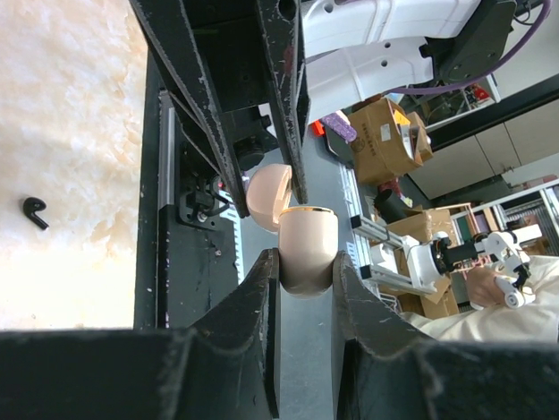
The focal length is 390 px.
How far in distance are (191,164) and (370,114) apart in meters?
3.001

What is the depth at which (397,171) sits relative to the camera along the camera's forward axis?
3.308m

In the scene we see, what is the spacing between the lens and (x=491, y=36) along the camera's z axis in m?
0.342

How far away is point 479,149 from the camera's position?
4.237 metres

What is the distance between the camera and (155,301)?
441mm

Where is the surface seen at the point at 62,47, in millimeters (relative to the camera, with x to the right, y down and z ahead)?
(-249, -187, 460)

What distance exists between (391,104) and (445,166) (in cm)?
162.8

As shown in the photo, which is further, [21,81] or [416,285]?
[416,285]

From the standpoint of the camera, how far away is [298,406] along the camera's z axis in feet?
1.802

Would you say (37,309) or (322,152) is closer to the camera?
(37,309)

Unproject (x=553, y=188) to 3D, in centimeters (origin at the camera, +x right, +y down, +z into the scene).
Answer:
(247.1, -19.5, 329.8)

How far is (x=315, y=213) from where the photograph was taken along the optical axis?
13.6 cm

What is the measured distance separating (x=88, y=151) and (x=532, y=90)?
461.4cm

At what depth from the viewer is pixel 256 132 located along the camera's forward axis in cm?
45.8

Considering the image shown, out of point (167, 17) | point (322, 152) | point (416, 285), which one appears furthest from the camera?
point (416, 285)

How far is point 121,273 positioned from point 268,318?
1.162 feet

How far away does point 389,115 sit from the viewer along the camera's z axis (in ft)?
10.427

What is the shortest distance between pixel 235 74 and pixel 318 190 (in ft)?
2.148

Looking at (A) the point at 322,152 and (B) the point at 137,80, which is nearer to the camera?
(B) the point at 137,80

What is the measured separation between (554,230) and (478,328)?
9.422 feet

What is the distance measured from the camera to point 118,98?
50.0 centimetres

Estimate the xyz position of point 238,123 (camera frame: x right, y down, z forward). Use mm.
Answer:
(-48, -103, 464)

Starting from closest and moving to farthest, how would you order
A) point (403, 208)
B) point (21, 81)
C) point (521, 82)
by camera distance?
point (21, 81)
point (403, 208)
point (521, 82)
